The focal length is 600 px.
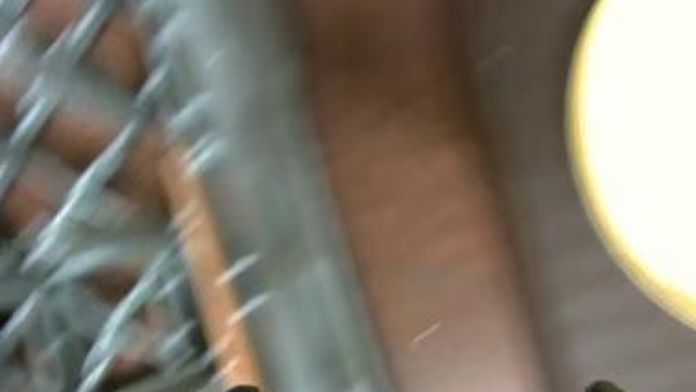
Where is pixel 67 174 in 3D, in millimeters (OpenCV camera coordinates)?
(-115, -9, 263)

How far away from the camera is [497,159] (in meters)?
0.248

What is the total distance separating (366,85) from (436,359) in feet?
0.391

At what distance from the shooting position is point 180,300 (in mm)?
248

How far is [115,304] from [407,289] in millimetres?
117

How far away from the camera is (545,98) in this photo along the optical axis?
9.76 inches

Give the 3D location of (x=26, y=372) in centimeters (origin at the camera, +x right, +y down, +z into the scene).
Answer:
(-12.7, 7.0, 25.2)

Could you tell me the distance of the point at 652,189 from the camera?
23.5cm

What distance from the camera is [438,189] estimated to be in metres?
0.251

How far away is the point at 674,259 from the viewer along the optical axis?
23.1 cm

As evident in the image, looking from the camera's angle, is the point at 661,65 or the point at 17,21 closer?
the point at 661,65

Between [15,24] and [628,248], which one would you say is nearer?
[628,248]

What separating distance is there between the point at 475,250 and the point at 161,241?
12.8cm

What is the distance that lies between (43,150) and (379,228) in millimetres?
144

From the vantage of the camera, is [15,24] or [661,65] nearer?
[661,65]

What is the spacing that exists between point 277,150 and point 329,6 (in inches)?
2.75

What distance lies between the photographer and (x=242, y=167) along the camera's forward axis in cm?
25.2

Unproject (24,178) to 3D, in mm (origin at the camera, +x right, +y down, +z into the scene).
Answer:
(-133, -7, 265)

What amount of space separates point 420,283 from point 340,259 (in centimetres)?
3.5

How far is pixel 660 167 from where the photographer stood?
23.5 centimetres

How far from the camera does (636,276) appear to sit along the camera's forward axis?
236 millimetres
